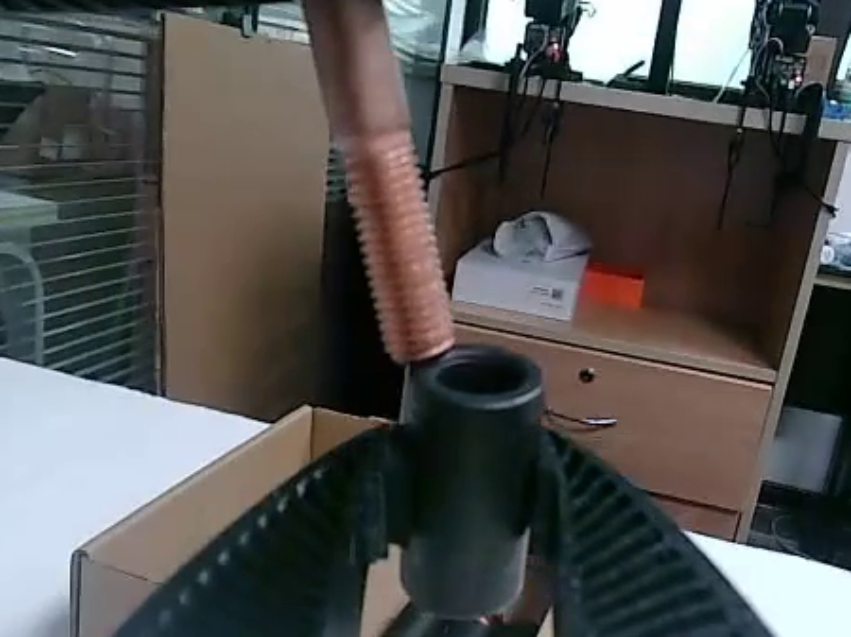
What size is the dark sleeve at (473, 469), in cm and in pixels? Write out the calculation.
True size ≈ 4.2 cm
Edges: (473, 344), (473, 619)
Apparent size = 619 − 344 = 275 px
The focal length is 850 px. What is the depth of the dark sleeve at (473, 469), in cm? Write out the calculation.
Distance = focal length × true size ÷ apparent size = 850 × 4.2 ÷ 275 = 13.0 cm
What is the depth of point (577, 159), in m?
1.47
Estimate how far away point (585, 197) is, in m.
1.49
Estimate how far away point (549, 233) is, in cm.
137.7
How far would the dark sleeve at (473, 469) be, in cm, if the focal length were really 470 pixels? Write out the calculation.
Distance = focal length × true size ÷ apparent size = 470 × 4.2 ÷ 275 = 7.2 cm
